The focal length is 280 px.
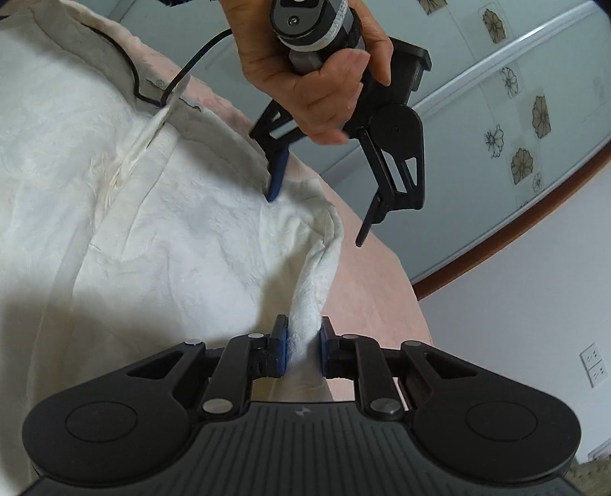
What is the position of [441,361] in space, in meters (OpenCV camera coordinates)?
(0.041, 0.031, 0.077)

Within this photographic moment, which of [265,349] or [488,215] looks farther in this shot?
[488,215]

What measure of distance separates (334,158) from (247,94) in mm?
309

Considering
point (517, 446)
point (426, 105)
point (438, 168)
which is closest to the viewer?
point (517, 446)

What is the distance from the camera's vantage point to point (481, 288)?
3.908 ft

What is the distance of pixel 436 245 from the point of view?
1152 millimetres

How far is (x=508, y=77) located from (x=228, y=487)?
3.472 ft

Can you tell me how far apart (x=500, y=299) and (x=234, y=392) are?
1393mm

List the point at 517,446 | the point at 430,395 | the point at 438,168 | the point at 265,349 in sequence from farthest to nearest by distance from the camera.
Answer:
the point at 438,168 > the point at 265,349 > the point at 430,395 > the point at 517,446

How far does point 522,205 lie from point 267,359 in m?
1.426

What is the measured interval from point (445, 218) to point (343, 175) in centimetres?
50.5

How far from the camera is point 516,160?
846mm

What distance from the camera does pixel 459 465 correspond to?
0.116 ft

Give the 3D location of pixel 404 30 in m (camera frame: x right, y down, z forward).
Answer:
(0.242, -0.573, 0.501)

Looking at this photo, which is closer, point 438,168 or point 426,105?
point 426,105

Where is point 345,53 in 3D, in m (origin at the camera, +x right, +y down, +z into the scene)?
(0.024, -0.131, 0.144)

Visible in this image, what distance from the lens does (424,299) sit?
4.465 feet

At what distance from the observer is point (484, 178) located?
35.71 inches

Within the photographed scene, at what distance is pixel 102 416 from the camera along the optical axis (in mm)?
44

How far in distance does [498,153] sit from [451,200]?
0.272 meters

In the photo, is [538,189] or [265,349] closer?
[265,349]

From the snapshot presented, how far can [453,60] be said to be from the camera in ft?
1.856

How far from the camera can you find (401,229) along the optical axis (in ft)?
3.461
